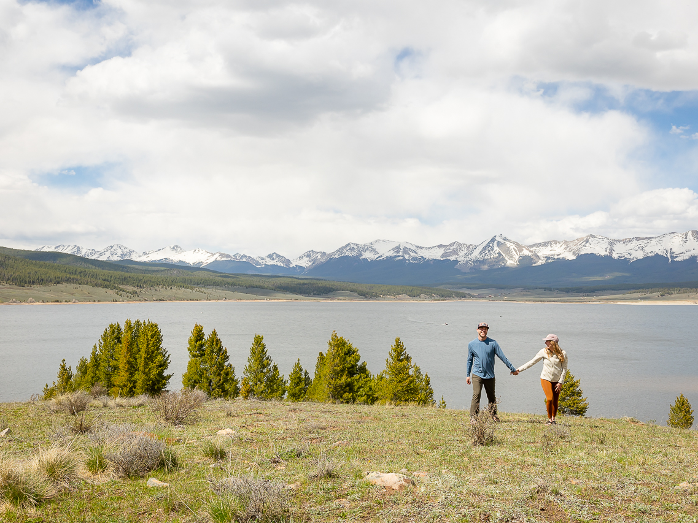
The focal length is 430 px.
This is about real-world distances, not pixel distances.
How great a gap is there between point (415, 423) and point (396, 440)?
2961 mm

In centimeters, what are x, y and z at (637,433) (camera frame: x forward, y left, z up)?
(1165, -788, -473)

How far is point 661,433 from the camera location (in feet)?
39.5

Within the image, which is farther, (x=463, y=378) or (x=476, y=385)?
(x=463, y=378)

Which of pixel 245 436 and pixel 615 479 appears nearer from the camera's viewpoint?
pixel 615 479

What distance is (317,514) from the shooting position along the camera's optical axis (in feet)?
17.8

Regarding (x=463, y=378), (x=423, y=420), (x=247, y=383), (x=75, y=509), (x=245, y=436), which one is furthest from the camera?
(x=463, y=378)

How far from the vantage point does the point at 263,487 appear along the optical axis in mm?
5390

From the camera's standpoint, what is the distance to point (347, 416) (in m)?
14.3

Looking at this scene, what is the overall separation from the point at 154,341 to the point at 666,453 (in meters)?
41.6

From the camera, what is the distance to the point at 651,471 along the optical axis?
719 centimetres

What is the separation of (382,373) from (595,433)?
103 feet

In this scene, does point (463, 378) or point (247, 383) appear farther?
point (463, 378)

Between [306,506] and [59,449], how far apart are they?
403 centimetres

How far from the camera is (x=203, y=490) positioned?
620 centimetres

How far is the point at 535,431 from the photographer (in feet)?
35.7

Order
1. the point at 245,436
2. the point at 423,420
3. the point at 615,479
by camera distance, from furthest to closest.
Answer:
the point at 423,420
the point at 245,436
the point at 615,479

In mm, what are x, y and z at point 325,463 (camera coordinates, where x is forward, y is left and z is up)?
(6939, 379, -3265)

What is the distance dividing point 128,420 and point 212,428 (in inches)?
122

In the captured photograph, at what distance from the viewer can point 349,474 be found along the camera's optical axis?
271 inches

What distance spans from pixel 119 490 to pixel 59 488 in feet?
2.50

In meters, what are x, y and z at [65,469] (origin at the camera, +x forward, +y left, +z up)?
(6.47, 4.18, -3.10)

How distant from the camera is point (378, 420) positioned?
43.3 ft
